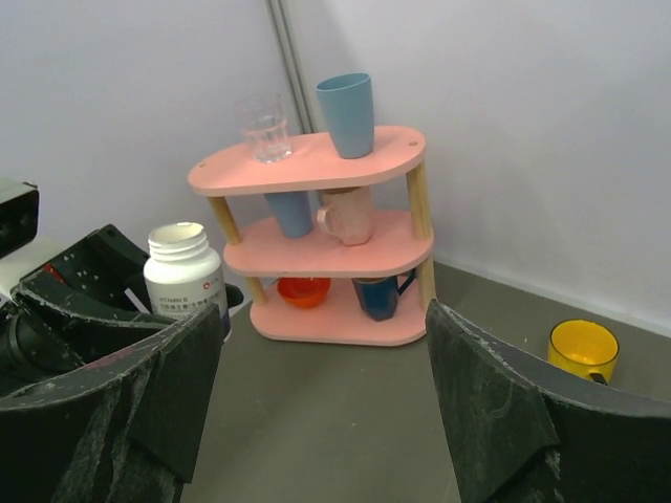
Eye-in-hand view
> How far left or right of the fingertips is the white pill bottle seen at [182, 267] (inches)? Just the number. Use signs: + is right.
-3.6
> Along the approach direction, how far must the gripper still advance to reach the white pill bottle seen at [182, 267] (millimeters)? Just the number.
79
